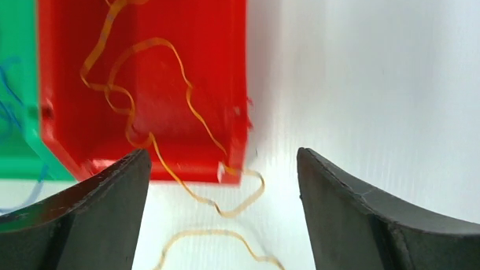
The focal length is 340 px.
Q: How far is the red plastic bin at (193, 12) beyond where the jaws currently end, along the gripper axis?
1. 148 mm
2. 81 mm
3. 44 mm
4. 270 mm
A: 1
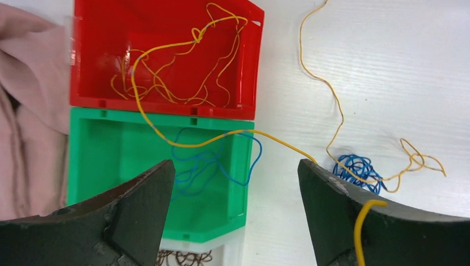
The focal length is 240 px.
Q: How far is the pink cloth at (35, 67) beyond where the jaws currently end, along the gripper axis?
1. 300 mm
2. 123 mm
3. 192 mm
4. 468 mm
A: 2
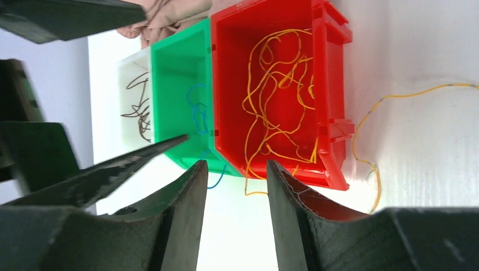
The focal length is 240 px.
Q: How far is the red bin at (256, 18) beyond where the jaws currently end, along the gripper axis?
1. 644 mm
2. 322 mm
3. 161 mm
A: 3
